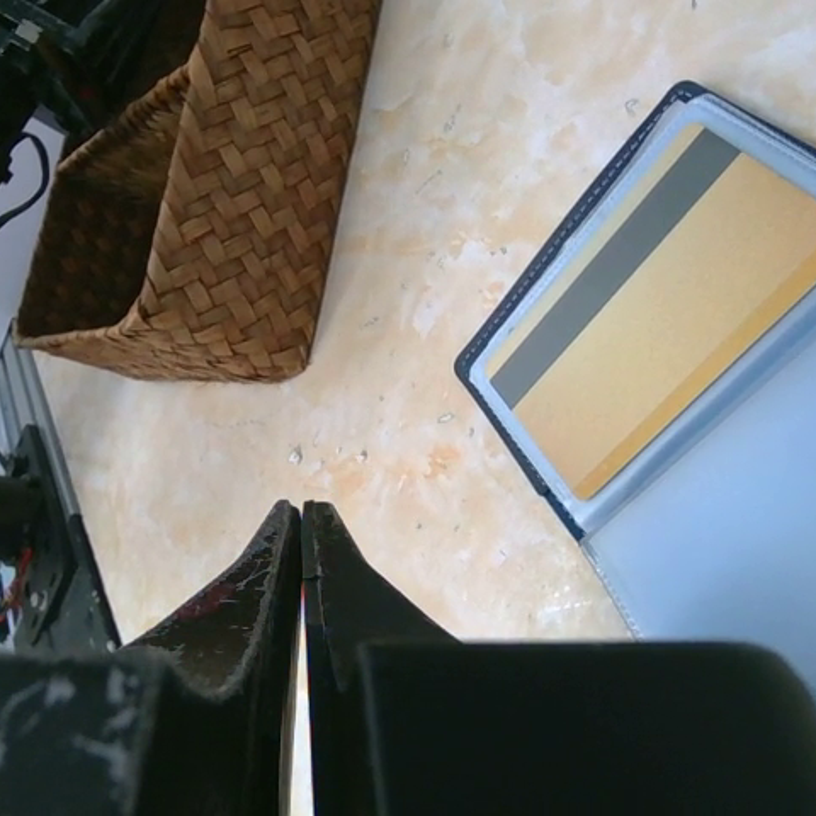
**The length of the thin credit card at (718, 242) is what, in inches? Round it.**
3 inches.

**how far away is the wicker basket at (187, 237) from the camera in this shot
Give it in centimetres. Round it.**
28 centimetres.

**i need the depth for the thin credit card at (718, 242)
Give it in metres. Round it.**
0.17 metres.

